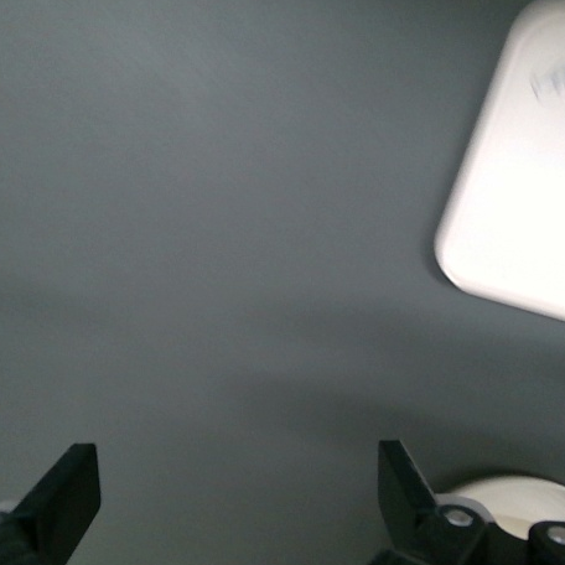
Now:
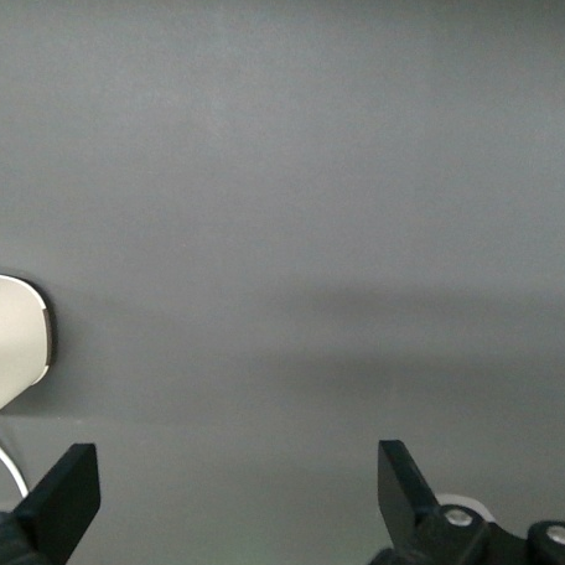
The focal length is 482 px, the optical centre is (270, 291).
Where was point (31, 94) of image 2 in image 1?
out of view
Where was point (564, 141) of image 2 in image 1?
[312, 130]
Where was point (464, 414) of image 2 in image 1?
[156, 444]
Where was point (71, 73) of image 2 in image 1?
out of view
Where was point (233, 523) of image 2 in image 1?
out of view
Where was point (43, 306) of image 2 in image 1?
out of view
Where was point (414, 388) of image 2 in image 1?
[99, 399]
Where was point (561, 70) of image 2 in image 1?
[320, 37]
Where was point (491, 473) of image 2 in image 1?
[182, 522]
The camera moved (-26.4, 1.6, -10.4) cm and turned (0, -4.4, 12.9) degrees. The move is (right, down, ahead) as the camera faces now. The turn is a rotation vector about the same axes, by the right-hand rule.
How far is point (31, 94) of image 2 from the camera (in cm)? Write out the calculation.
Match in image 1: out of view, so can't triangulate
Estimated depth ≈ 50.1 cm
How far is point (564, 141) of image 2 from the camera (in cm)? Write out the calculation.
Match in image 1: (312, 130)
Lens distortion: small
Corrected for the turn = (312, 130) rotated by (0, 4.4, -12.9) degrees = (312, 119)
Shift in x = 312 - 564 = -252 px
Pixels from centre = 312 - 270 = 42 px
Depth = (focal length · move right - pixels from centre · move ahead) / shift = (482 · (-26.4) - 42 · (-10.4)) / (-252) = (-12724.8 - (-436.8)) / (-252) = -12288 / (-252) = 48.8 cm
